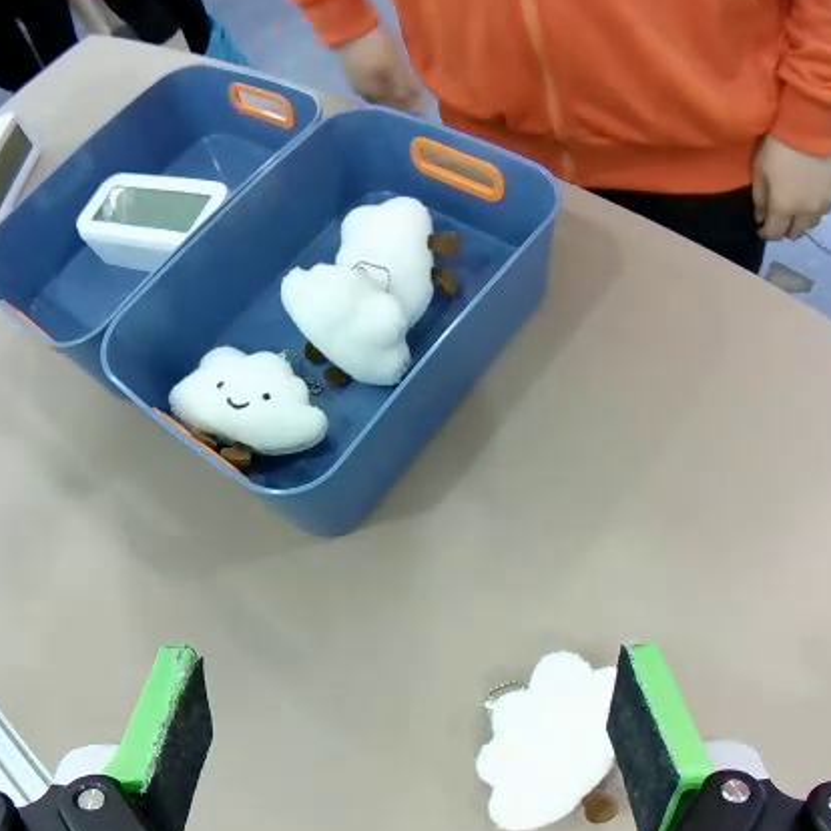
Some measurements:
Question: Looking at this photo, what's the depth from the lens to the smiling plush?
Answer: That's 45.4 centimeters.

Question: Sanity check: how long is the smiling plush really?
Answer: I'd put the smiling plush at 10.0 centimeters.

